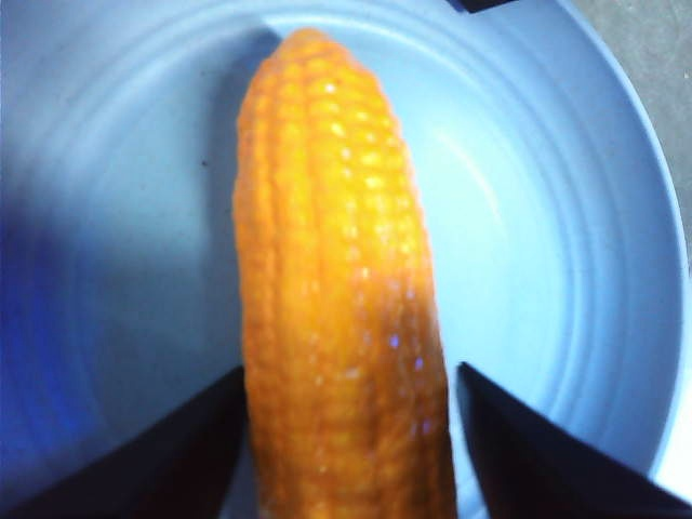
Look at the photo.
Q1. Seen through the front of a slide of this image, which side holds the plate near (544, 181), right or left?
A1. right

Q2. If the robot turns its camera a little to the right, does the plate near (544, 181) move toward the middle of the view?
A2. yes

